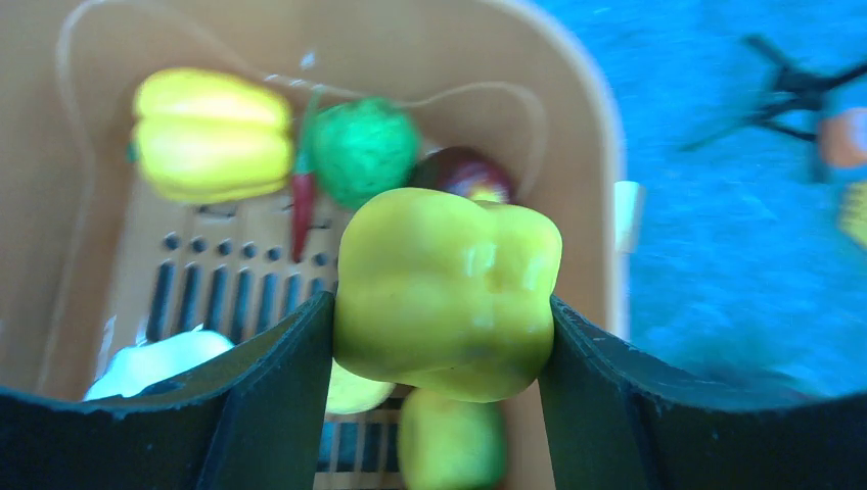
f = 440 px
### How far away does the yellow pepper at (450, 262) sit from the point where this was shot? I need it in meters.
The yellow pepper at (450, 262) sits about 0.115 meters away.

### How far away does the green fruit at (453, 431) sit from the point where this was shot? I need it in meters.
The green fruit at (453, 431) sits about 0.246 meters away.

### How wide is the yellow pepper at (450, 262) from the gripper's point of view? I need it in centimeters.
It measures about 6.0 centimeters.

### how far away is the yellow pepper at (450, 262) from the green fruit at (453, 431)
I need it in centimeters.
About 16.4 centimeters.

